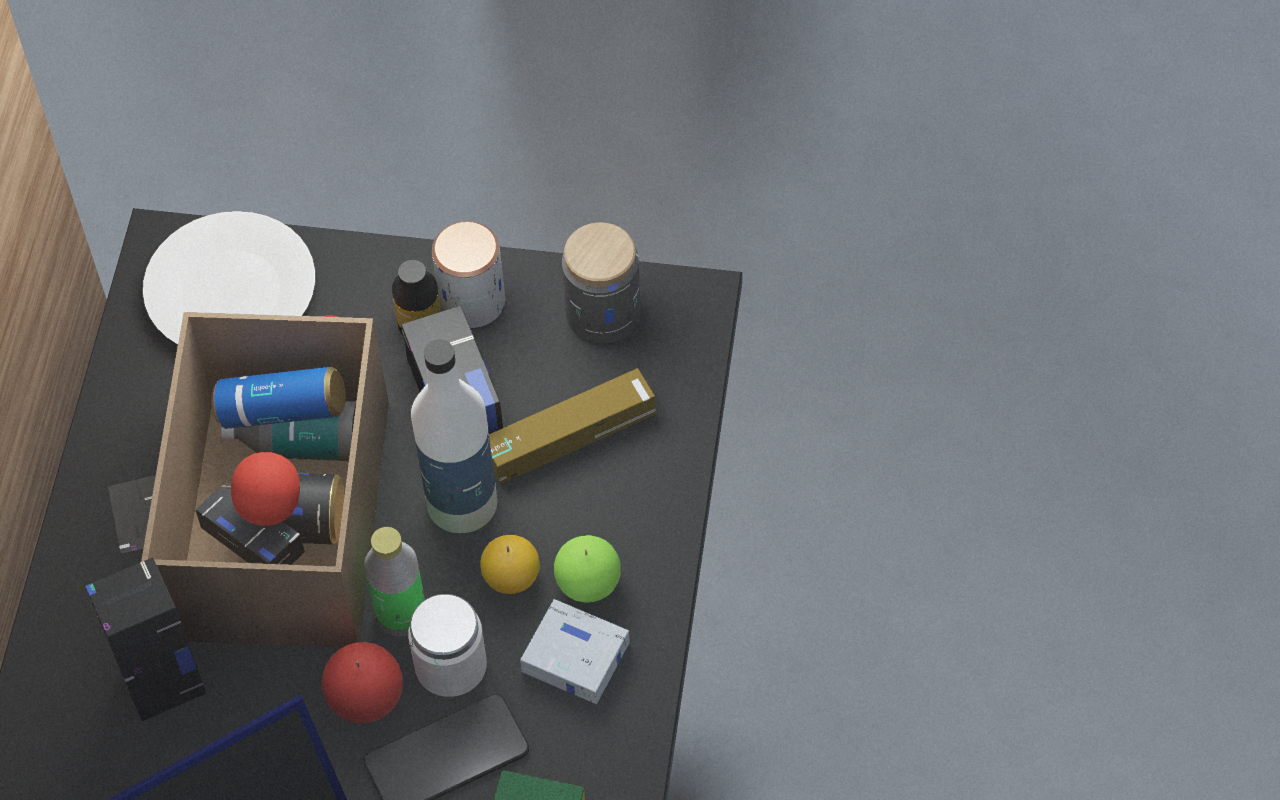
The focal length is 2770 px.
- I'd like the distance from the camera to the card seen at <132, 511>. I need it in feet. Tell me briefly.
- 9.8 ft.
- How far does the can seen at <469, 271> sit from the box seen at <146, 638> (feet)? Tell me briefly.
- Close to 1.8 ft.
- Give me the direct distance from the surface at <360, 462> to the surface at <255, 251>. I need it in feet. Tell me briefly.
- Roughly 1.3 ft in a straight line.
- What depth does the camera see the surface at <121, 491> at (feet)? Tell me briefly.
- Somewhere near 9.8 ft.
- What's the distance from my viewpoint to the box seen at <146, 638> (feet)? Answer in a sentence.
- It's roughly 8.9 ft from the lens.
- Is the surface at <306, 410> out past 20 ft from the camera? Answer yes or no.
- no
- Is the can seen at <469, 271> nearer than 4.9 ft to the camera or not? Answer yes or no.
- no
